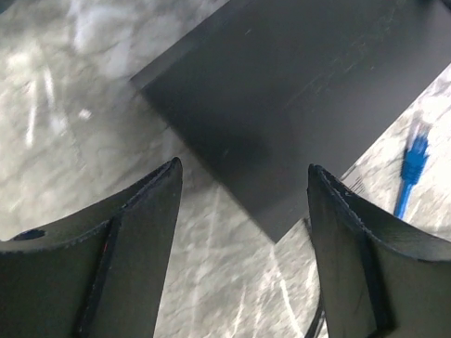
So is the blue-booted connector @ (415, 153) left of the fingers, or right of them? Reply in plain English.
That's right.
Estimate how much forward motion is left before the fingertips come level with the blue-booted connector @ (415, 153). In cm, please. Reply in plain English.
It's 6.1 cm.
